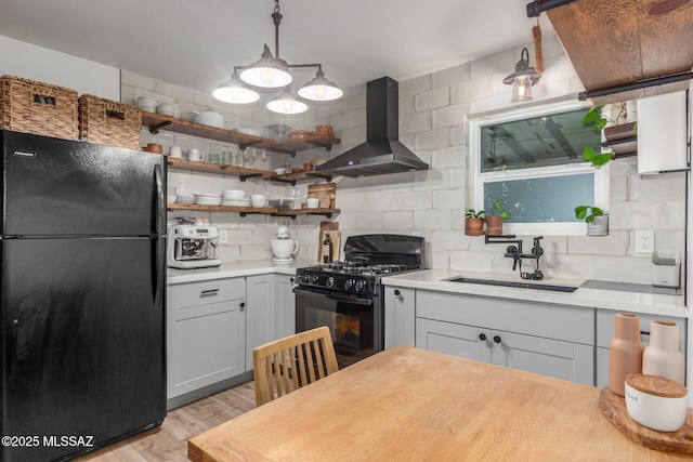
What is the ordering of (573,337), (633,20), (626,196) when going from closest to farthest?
(633,20), (573,337), (626,196)

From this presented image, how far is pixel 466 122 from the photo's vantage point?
9.66 ft

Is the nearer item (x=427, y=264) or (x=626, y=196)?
(x=626, y=196)

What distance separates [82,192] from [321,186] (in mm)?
2116

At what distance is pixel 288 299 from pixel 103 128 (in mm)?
1774

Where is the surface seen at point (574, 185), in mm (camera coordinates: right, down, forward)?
(1513, -302, 2592)

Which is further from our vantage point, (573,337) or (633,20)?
(573,337)

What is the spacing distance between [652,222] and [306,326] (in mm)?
2234

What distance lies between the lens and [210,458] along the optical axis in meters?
0.77

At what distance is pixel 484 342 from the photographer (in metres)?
2.11

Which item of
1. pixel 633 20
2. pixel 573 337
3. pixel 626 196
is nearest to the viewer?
pixel 633 20

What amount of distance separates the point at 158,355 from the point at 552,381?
6.90 ft

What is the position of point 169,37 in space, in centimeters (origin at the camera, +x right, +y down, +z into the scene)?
(-115, -126, 253)

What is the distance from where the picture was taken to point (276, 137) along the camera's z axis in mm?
3979

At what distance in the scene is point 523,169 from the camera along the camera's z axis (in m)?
2.81

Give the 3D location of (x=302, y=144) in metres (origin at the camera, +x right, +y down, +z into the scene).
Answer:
(-0.41, -0.81, 3.65)

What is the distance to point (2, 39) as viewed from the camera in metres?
2.51

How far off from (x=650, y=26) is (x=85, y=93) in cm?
329

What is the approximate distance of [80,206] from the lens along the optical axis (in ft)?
6.49

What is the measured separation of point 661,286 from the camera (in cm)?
202

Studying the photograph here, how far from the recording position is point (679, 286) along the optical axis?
2.00m

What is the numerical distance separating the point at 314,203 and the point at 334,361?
7.72ft

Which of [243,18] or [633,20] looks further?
[243,18]
